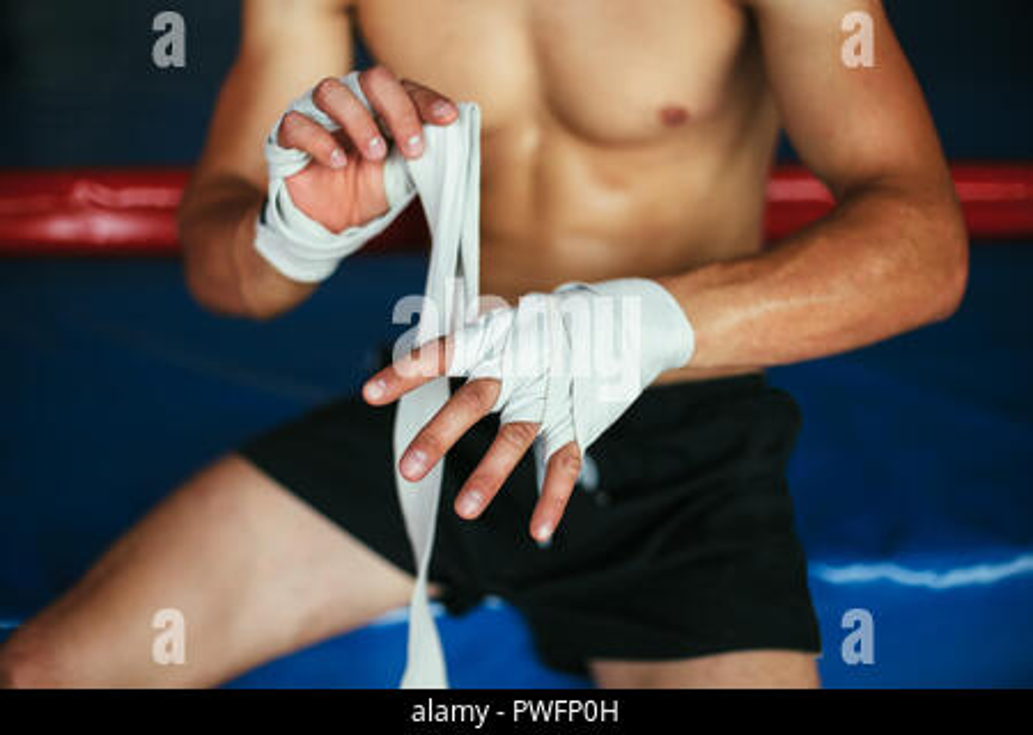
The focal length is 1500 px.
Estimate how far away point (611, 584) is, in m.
1.162
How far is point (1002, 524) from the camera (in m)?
1.296
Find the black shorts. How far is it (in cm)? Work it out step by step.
Position in the image: (618, 531)
Edge pixels: (242, 449), (802, 554)
Apparent size = sqrt((802 - 242)**2 + (554 - 449)**2) = 570 px
Real size ~ 44.8 cm
Distance = focal length * real size / apparent size = 1500 * 44.8 / 570 = 117.9 cm
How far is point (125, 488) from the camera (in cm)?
139.0
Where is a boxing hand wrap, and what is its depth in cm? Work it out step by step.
Position in the image: (575, 354)
Edge pixels: (453, 375), (692, 327)
Apparent size = sqrt((692 - 453)**2 + (375 - 327)**2) = 244 px
Real size ~ 15.4 cm
Distance = focal length * real size / apparent size = 1500 * 15.4 / 244 = 94.7 cm
